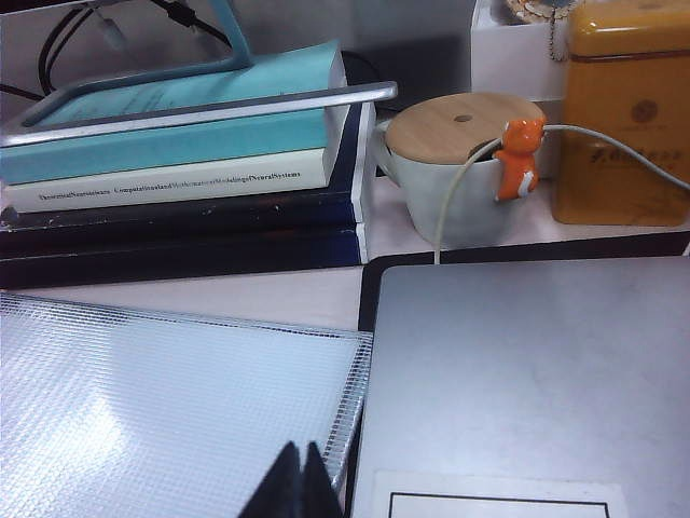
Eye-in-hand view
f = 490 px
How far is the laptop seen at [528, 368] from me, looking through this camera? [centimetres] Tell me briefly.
Looks like 23.0 cm.
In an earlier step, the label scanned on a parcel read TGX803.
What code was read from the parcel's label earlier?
TGX803
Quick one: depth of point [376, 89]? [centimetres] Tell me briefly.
34.4 cm.
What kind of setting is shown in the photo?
It is a cluttered desk with a pale surface.
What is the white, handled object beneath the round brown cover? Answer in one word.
Mug
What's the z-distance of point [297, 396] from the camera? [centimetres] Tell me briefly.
Depth: 26.1 cm.
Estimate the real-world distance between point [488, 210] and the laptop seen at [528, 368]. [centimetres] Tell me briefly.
Looks like 12.3 cm.
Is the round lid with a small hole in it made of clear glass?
No, it looks like wood.
